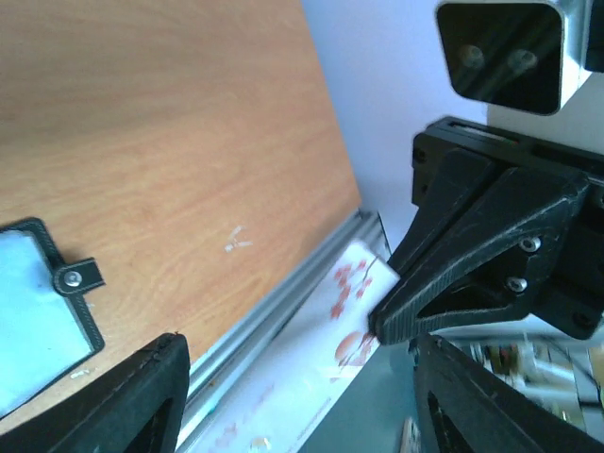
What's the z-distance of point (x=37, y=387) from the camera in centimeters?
Around 22.7 centimeters
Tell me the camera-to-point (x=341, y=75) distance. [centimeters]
Around 69.0 centimeters
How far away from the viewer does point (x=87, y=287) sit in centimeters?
Around 24.6 centimeters
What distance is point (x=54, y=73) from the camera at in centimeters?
Around 27.4 centimeters
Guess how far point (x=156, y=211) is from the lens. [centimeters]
Around 32.9 centimeters
